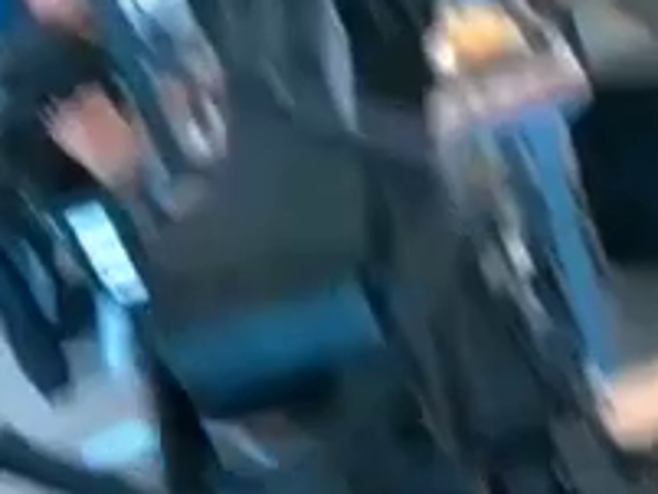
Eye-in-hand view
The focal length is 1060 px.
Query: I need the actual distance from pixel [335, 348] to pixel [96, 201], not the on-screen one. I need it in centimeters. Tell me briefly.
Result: The segment joining pixel [335, 348] and pixel [96, 201] has a length of 187.4cm.
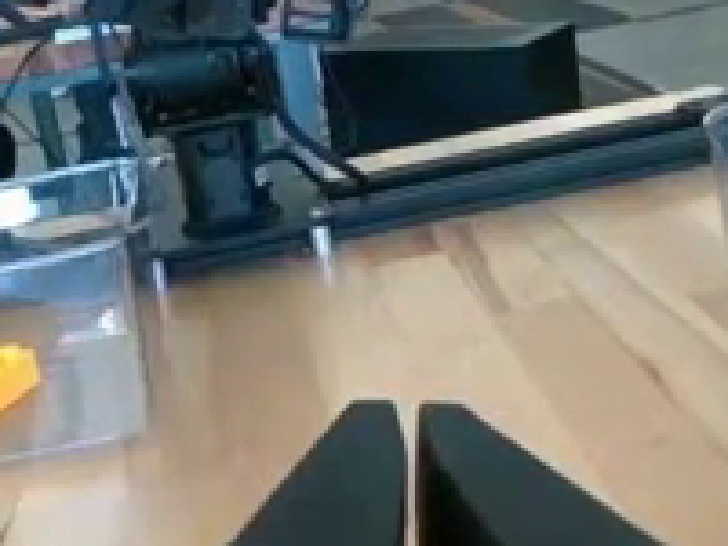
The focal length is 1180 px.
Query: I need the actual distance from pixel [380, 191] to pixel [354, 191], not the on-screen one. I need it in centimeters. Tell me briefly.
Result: The segment joining pixel [380, 191] and pixel [354, 191] has a length of 1.7cm.
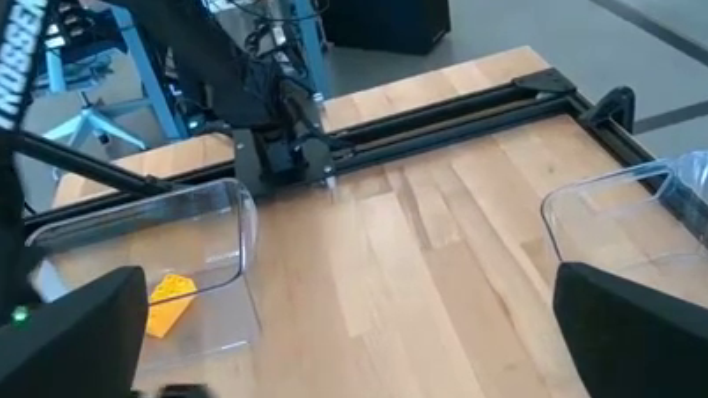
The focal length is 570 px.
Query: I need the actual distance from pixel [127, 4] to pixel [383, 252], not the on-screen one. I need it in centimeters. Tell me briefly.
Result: The segment joining pixel [127, 4] and pixel [383, 252] has a length of 34.4cm.
